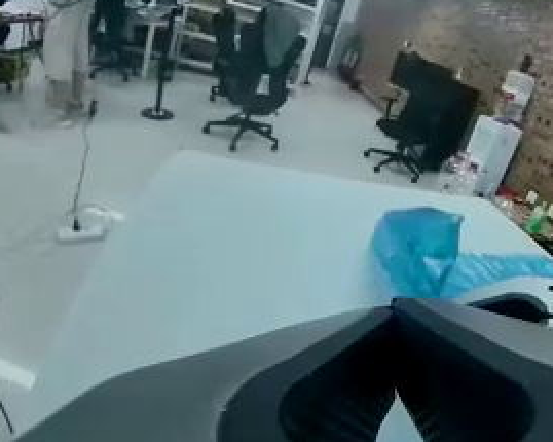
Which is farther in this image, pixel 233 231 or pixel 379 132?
pixel 379 132

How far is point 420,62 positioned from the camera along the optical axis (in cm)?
292.5

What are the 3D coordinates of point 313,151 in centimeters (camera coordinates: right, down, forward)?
(32.1, -62.9, 279.8)

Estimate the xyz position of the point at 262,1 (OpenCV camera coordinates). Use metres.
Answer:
(-0.404, -3.166, 3.949)

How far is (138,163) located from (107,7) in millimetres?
2197

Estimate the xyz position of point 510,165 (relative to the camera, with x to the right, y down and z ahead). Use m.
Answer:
(1.948, -0.387, 2.099)

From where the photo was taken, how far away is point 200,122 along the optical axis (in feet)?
9.198

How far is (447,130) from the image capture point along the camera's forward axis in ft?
8.528

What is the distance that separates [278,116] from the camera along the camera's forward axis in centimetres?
346.4

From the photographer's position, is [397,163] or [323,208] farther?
[397,163]

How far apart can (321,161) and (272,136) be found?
48.0 centimetres

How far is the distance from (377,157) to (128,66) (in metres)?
3.334

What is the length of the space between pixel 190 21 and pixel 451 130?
157.81 inches

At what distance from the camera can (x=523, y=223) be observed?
1.535 meters

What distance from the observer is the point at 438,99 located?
8.153 feet

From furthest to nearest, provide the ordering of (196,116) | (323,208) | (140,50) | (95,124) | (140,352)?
(140,50), (196,116), (95,124), (323,208), (140,352)

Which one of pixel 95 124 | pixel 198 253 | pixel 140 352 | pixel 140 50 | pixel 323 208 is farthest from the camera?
pixel 140 50

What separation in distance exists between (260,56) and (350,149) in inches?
54.60

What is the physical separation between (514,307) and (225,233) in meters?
0.377

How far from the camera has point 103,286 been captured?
35.3cm

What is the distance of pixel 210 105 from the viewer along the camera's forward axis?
3235mm

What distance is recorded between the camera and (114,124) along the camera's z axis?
2.368m
